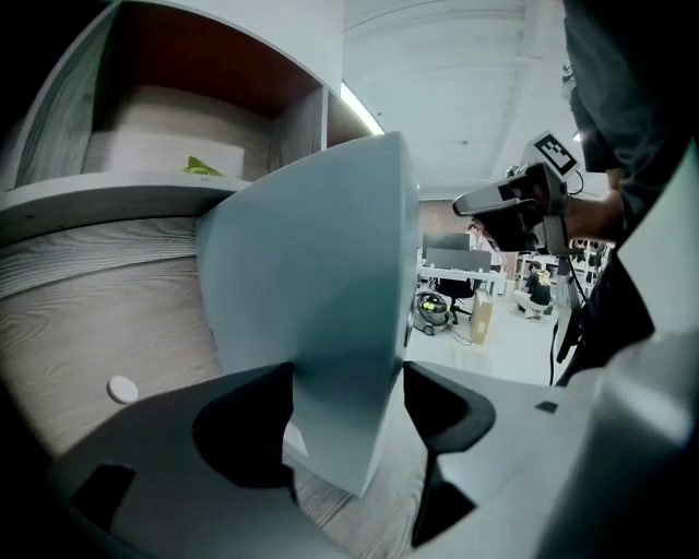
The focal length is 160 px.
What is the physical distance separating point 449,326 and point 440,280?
2.206ft

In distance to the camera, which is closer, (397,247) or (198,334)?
(397,247)

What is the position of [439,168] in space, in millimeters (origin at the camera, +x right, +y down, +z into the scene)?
(1993, -2409, 2811)

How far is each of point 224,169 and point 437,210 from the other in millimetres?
5239

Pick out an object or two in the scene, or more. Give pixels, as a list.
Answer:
- blue box (318,272)

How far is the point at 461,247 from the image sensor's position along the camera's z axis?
176.1 centimetres

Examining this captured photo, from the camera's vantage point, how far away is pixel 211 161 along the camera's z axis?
0.17m

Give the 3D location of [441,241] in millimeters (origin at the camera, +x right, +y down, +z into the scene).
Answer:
(1226, -510, 1898)

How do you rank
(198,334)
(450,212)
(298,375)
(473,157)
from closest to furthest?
(298,375)
(198,334)
(473,157)
(450,212)

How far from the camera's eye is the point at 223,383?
0.06 m

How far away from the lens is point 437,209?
4.16 metres

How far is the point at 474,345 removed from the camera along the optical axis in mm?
1477

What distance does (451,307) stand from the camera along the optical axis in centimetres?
204.8

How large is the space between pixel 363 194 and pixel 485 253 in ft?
7.42

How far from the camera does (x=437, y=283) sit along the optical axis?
2248 millimetres

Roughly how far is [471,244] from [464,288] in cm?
60.9

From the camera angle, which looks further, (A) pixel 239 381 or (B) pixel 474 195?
(B) pixel 474 195

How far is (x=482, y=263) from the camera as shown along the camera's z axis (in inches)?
64.10
